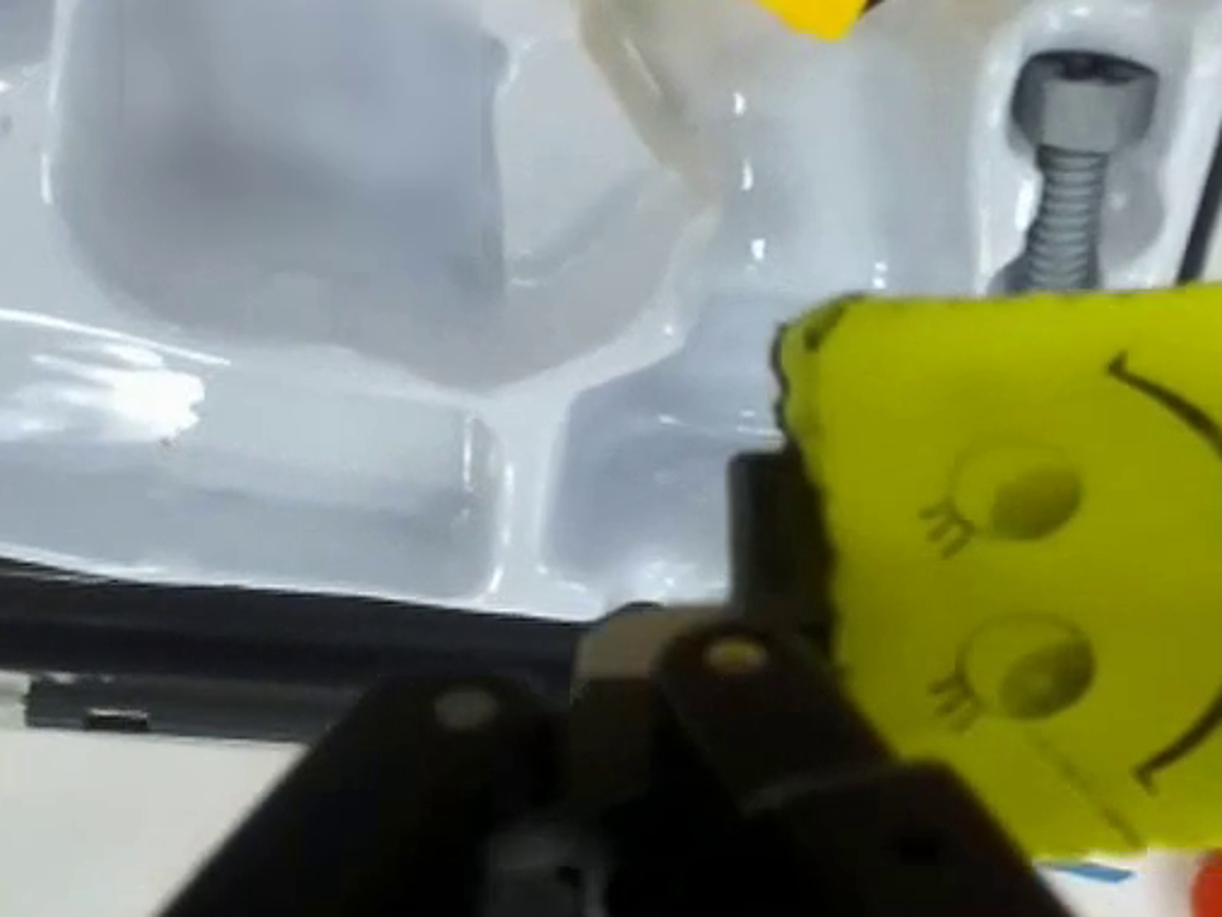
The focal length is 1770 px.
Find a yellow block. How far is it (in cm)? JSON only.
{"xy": [1078, 451], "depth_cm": 15.7}
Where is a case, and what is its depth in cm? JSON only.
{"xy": [51, 229], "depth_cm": 26.3}
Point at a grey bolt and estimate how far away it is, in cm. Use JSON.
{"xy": [1088, 97], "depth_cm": 25.3}
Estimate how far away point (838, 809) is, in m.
0.100
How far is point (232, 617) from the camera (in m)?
0.303
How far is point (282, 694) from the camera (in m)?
0.305
